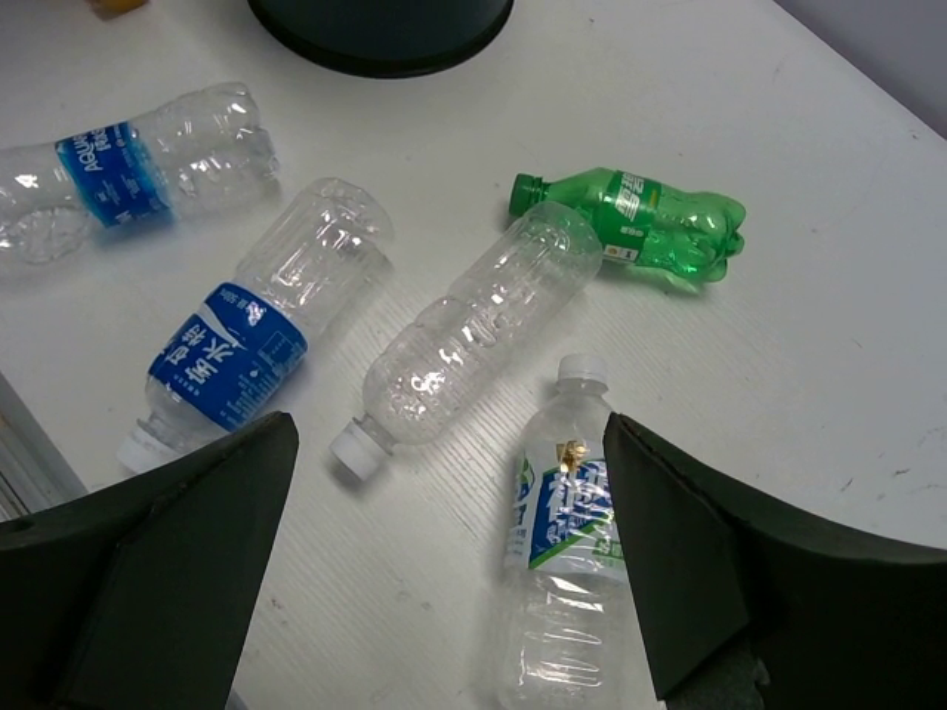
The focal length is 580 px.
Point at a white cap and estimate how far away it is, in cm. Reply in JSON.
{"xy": [352, 447], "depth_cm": 32.8}
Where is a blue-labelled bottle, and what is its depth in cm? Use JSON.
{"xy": [252, 332], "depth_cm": 32.4}
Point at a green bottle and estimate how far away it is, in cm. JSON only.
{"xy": [653, 225], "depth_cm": 38.5}
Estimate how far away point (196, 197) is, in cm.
39.7
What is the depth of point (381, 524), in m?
0.35
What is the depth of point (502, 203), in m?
0.44
